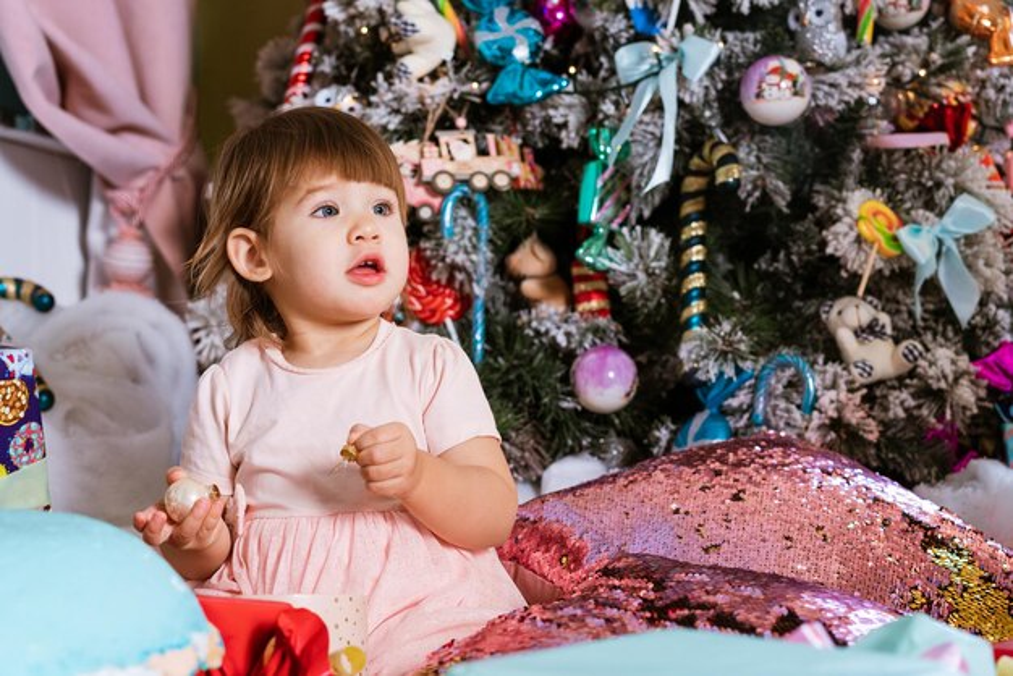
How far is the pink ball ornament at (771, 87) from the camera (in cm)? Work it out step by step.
Opposite edges: (739, 91), (811, 91)
Actual size ≈ 9.2 cm
Size in pixels = 811 − 739 = 72 px
Focal length ≈ 1180 px
Distance = focal length × actual size / size in pixels = 1180 × 9.2 / 72 = 150.8 cm
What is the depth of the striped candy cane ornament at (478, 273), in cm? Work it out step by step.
Opposite edges: (475, 190), (475, 363)
Actual size ≈ 24.4 cm
Size in pixels = 363 − 190 = 173 px
Distance = focal length × actual size / size in pixels = 1180 × 24.4 / 173 = 166.4 cm
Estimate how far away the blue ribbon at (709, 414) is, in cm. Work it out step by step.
Opposite edges: (672, 447), (753, 373)
Actual size ≈ 15.0 cm
Size in pixels = √((753 − 672)² + (447 − 373)²) = 110 px
Distance = focal length × actual size / size in pixels = 1180 × 15.0 / 110 = 160.9 cm
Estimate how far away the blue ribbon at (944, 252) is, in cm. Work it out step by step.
Opposite edges: (963, 193), (963, 327)
Actual size ≈ 18.0 cm
Size in pixels = 327 − 193 = 134 px
Distance = focal length × actual size / size in pixels = 1180 × 18.0 / 134 = 158.5 cm
